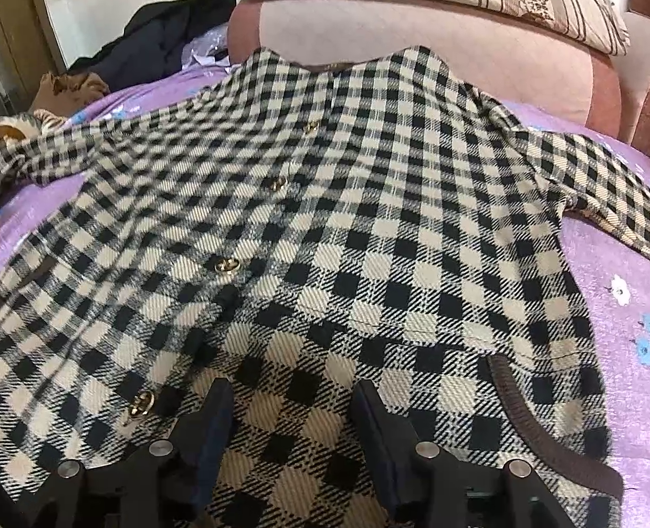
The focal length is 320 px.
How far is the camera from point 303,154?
0.257 metres

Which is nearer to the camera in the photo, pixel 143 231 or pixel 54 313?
pixel 54 313

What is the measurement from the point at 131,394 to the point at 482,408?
162mm

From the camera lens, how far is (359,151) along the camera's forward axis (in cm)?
25.4

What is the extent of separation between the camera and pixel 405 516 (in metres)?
0.059

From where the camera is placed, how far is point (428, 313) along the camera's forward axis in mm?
148

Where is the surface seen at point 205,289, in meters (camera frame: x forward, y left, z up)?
(0.169, 0.066, -0.014)

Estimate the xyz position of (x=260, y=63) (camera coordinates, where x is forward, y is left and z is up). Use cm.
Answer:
(33.2, 7.1, 24.7)

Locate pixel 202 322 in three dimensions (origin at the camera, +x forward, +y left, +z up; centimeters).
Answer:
(15.5, 6.3, -2.9)

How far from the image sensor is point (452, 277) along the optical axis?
16.3cm

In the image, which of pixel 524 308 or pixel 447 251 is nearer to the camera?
pixel 524 308

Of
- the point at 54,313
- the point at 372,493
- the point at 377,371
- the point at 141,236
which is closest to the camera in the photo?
the point at 372,493

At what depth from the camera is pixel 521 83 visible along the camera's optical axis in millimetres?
423

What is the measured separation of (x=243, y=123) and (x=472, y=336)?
300 millimetres

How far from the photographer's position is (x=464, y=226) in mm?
192

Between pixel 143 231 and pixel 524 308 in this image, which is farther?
pixel 143 231

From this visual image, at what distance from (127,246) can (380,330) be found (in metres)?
0.182

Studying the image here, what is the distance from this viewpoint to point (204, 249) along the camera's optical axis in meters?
0.188

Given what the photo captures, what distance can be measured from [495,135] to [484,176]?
0.074 m

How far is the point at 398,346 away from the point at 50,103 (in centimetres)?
79.2

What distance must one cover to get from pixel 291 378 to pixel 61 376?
132 millimetres

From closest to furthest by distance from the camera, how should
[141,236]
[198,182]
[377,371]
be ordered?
[377,371] < [141,236] < [198,182]

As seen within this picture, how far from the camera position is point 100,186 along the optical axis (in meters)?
0.254
